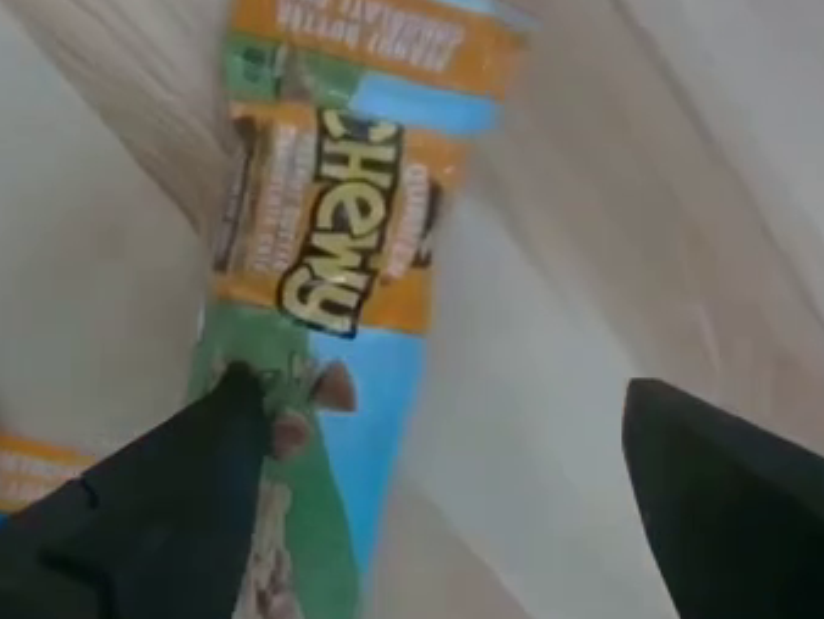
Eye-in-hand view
With respect to the gripper, is the orange-ended Chewy bar at (318, 296) located on the left or on the right?
To reach the orange-ended Chewy bar at (318, 296), the hand has to go left.

Operator here: in the gripper camera, should I jog up or down to aim at the orange-ended Chewy bar at (318, 296)?
Aiming the end effector at the orange-ended Chewy bar at (318, 296) requires, in the camera image, a move up.

